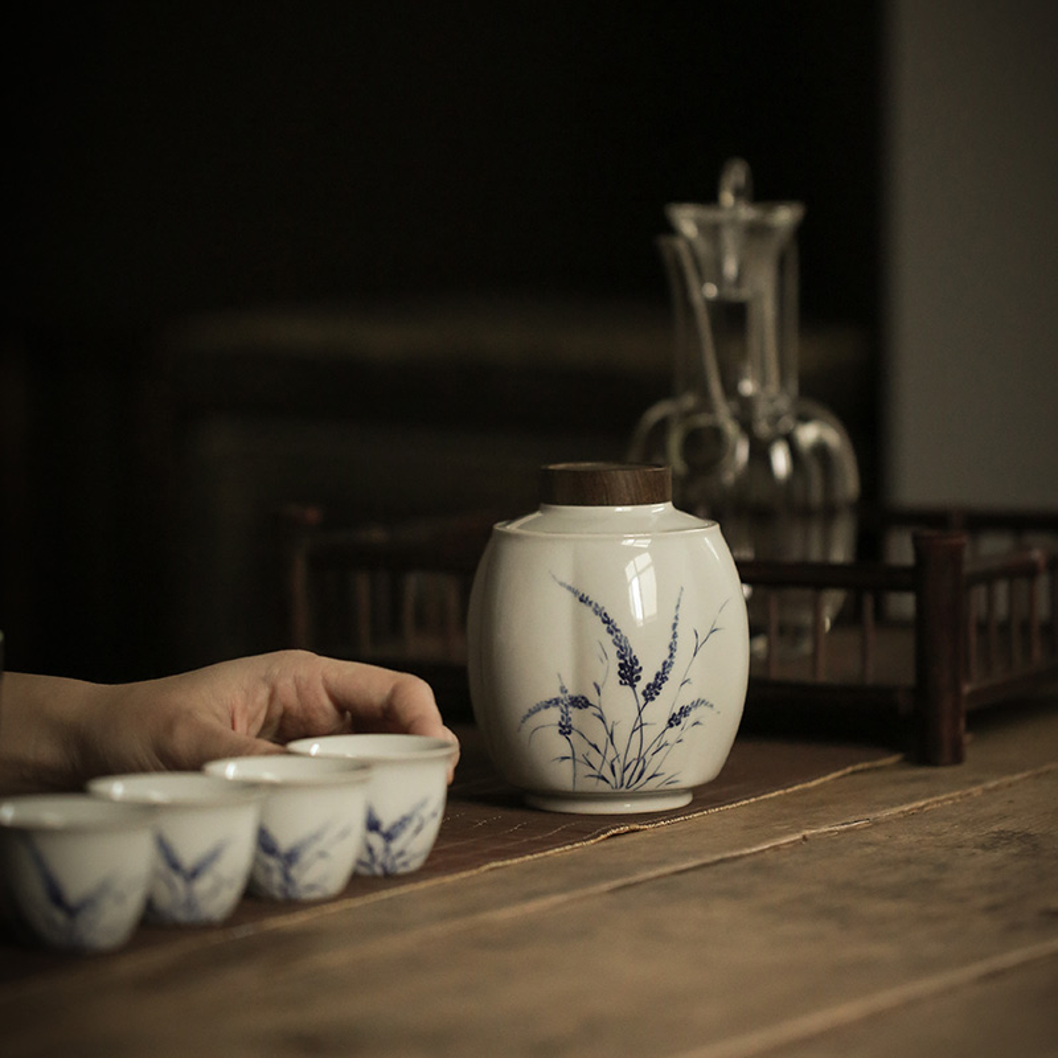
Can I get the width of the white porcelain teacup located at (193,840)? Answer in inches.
2.1

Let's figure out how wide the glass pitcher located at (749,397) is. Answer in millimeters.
98

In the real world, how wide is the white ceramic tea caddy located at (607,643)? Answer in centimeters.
11.1

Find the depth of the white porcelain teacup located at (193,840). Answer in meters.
0.890

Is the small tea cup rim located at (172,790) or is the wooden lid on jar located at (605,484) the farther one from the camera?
wooden lid on jar

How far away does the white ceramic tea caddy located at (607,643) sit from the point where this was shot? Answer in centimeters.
106.8

